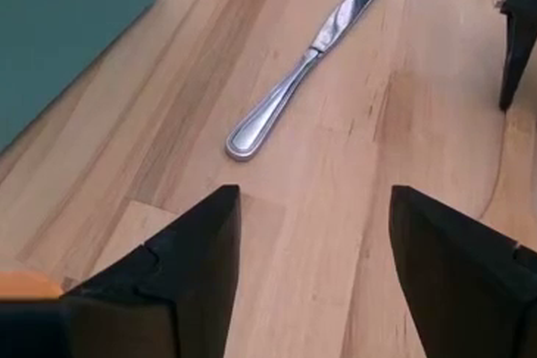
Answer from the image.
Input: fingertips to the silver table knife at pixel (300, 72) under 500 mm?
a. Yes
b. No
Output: a. Yes
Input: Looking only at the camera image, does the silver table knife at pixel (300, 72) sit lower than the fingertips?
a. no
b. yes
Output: a. no
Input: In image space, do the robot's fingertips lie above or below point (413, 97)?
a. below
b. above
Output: a. below
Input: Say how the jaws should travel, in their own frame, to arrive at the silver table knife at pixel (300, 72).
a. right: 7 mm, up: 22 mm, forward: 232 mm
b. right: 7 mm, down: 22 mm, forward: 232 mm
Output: b. right: 7 mm, down: 22 mm, forward: 232 mm
